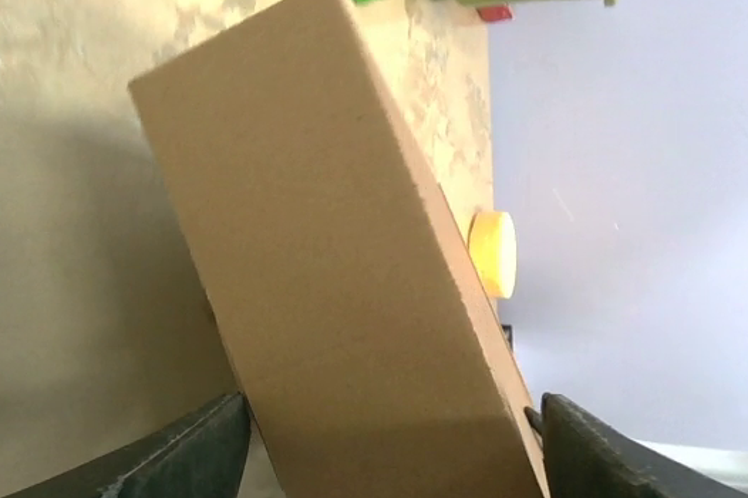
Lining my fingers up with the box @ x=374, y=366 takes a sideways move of 0.3 cm left.
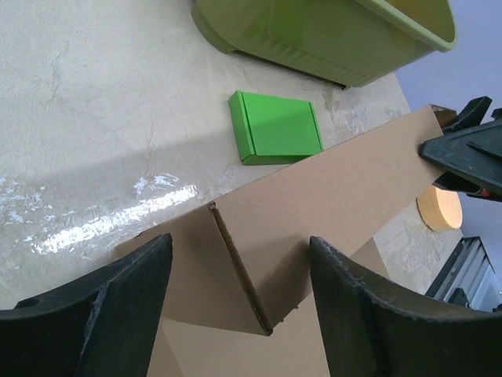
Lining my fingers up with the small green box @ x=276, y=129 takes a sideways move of 3.5 cm right.
